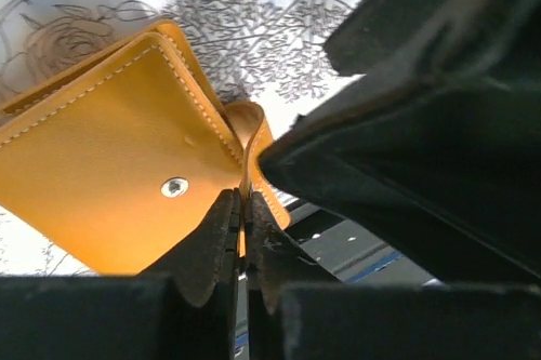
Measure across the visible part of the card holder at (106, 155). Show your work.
Physical span ≈ 8.4 cm
Opposite edges: (26, 222), (258, 106)
Span in the image = √((258 − 26)² + (222 − 106)²) = 259 px
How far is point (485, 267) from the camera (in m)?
0.10
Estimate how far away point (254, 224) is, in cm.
11.0
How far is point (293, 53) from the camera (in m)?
0.17
